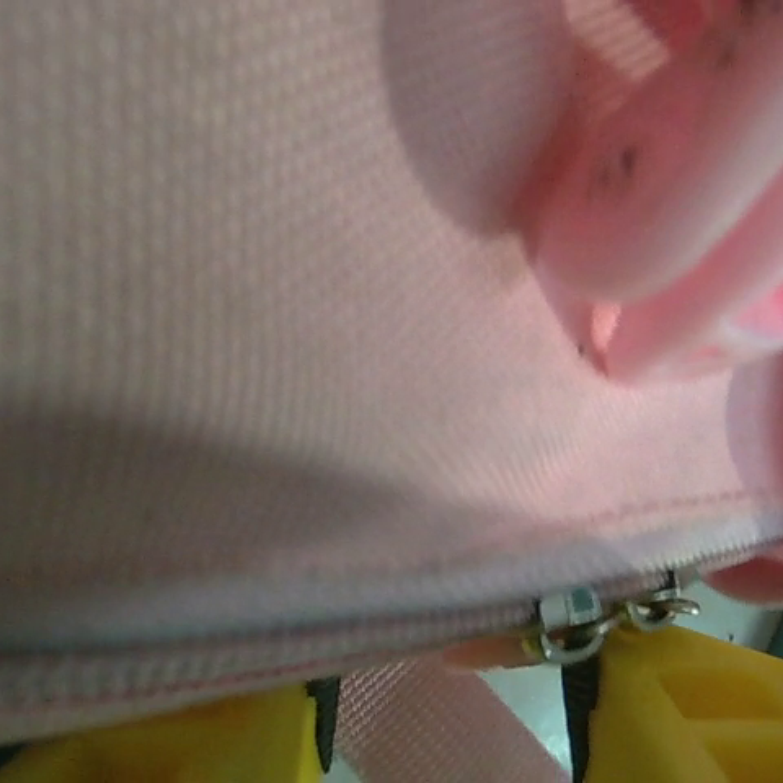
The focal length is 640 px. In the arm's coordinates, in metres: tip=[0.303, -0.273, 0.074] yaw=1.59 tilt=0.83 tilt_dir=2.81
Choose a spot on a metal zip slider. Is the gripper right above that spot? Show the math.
Metal zip slider: pixel (579, 617)
Spot straight below the gripper: (451, 631)
Error right in the picture ~ 0.006 m
Error up in the picture ~ 0.002 m
Picture right, in the arm's axes = (cos(yaw), sin(yaw)) = (cos(1.59), sin(1.59)) = (-0.019, 1.000)
Picture up, in the arm's axes = (-sin(yaw), cos(yaw)) = (-1.000, -0.019)
Move = error right * picture right + error up * picture up = 0.006 * (-0.019, 1.000) + 0.002 * (-1.000, -0.019) = (-0.002, 0.006) m
Goal = tip + move = (0.303, -0.273) + (-0.002, 0.006) = (0.301, -0.267) m
Length of the move = sqrt((-0.002)**2 + 0.006**2) = 0.006 m
Lined up (within 0.02 m)? 0.006 < 0.02, so yes
